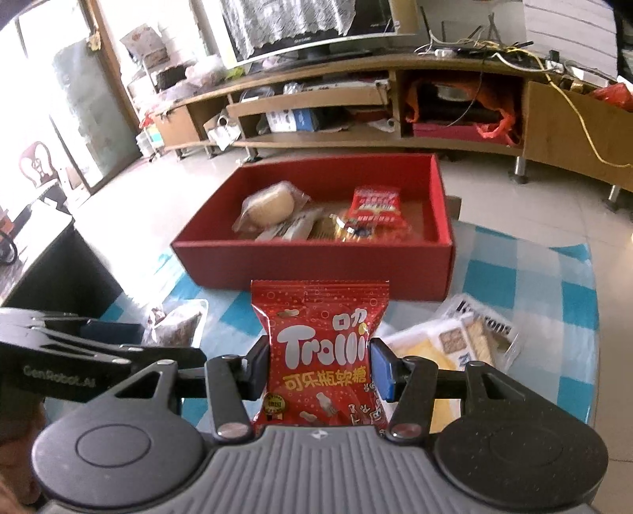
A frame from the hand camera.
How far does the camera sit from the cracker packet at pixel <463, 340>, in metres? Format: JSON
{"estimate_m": 0.19}

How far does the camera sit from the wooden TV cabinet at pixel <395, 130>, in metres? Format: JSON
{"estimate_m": 0.86}

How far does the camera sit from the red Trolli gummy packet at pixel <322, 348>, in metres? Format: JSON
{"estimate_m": 0.13}

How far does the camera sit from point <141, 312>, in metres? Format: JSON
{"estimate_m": 0.34}

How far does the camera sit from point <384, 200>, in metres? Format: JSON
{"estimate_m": 0.33}

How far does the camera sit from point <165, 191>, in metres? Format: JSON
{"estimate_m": 1.41}

